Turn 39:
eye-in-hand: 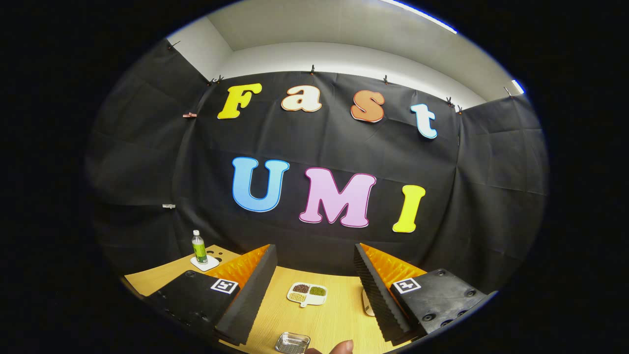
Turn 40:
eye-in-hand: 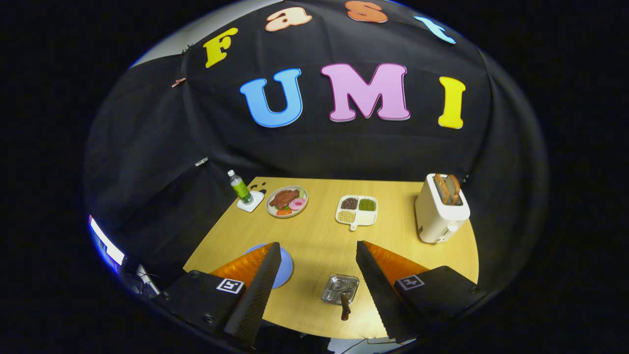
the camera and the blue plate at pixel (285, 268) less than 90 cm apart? Yes.
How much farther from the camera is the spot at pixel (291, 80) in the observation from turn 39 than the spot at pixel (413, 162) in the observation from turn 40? 11.1 cm.
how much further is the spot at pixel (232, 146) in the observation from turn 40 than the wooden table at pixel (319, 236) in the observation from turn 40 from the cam ~32.9 cm.
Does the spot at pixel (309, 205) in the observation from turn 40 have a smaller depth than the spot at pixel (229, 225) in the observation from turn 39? Yes.
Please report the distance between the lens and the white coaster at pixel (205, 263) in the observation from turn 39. ~54.3 cm.
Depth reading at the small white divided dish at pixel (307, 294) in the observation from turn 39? ~50.3 cm.
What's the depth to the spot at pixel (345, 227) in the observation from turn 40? ~55.7 cm.
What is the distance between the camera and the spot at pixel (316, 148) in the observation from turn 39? ~79.9 cm.
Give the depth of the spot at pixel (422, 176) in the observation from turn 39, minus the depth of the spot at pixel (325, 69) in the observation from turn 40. 28.0 cm.
